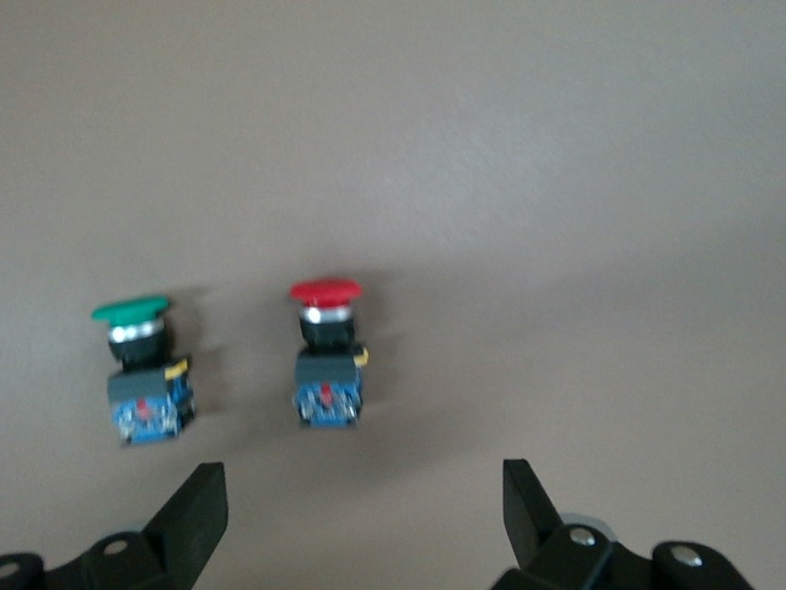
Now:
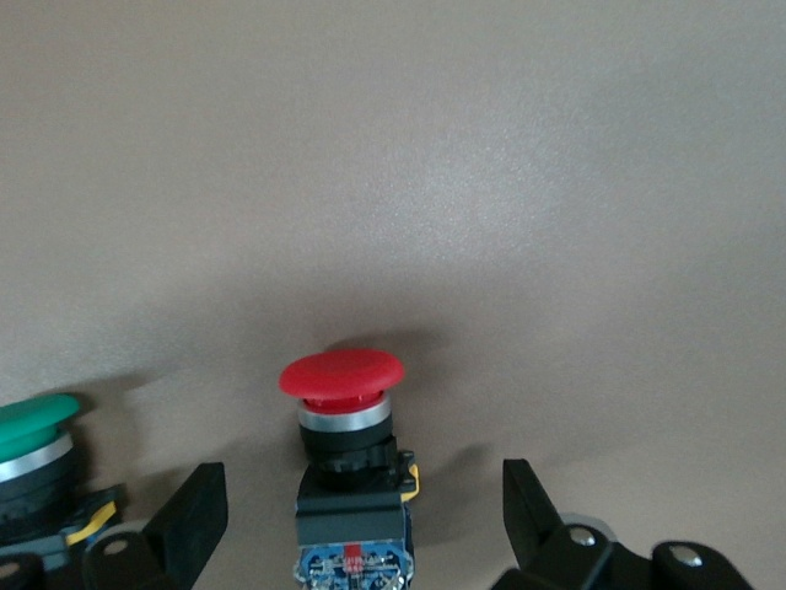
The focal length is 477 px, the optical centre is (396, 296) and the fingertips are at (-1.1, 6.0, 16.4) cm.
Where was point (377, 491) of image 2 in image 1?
[341, 356]
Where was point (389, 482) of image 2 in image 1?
[349, 351]
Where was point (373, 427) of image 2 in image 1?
[342, 321]
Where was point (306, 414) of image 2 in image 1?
[303, 311]
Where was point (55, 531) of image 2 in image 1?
[158, 366]
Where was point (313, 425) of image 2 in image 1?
[307, 317]
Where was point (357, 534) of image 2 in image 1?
[329, 379]
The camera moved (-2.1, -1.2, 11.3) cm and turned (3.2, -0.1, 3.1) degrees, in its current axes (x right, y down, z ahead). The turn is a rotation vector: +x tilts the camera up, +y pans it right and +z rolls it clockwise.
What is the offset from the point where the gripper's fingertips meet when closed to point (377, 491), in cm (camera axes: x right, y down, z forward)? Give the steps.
In image 1: (341, 356)
Lens distortion: small
Corrected for the turn = (341, 356) rotated by (-3.2, 0.1, -3.1) degrees = (345, 386)
Parallax in y = 386 - 491 = -105 px
Pixels from centre = 386 - 296 = 90 px
Depth = (focal length * move down - pixels from centre * move ahead) / parallax = (477 * (-1.2) - 90 * 11.3) / (-105) = (-572.4 - 1017) / (-105) = -1589.4 / (-105) = 15.1 cm
Right of the camera = (x - centre x) * depth / focal length = (377 - 396) * 15.1 / 477 = -0.6 cm
Down from the camera = (y - centre y) * depth / focal length = (491 - 296) * 15.1 / 477 = 6.2 cm
From the fingertips = (right, down, depth) - fingertips = (-0.6, 6.2, 15.1) - (-1.1, 6.0, 16.4) = (0.5, 0.2, -1.3) cm
If I closed now, would that point be between the fingertips? yes
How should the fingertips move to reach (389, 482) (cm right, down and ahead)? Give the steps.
In image 1: (349, 351)
Lens distortion: small
Corrected for the turn = (349, 351) rotated by (-3.2, 0.1, -3.1) degrees = (353, 381)
Parallax in y = 381 - 482 = -101 px
Pixels from centre = 381 - 296 = 85 px
Depth = (focal length * move down - pixels from centre * move ahead) / parallax = (477 * (-1.2) - 85 * 11.3) / (-101) = (-572.4 - 960.5) / (-101) = -1532.9 / (-101) = 15.2 cm
Right of the camera = (x - centre x) * depth / focal length = (389 - 396) * 15.2 / 477 = -0.2 cm
Down from the camera = (y - centre y) * depth / focal length = (482 - 296) * 15.2 / 477 = 5.9 cm
From the fingertips = (right, down, depth) - fingertips = (-0.2, 5.9, 15.2) - (-1.1, 6.0, 16.4) = (0.9, -0.1, -1.2) cm
If I closed now, would that point be between the fingertips? yes
